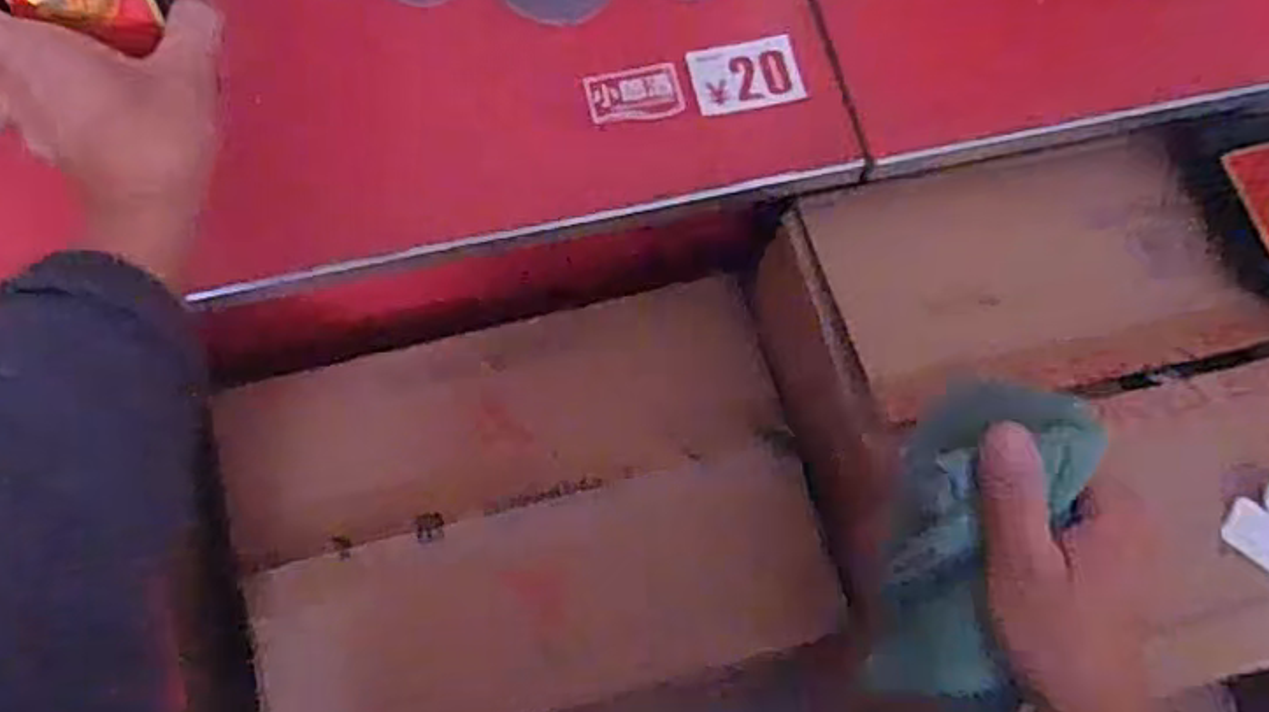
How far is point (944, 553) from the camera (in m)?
0.376
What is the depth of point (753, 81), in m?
0.533
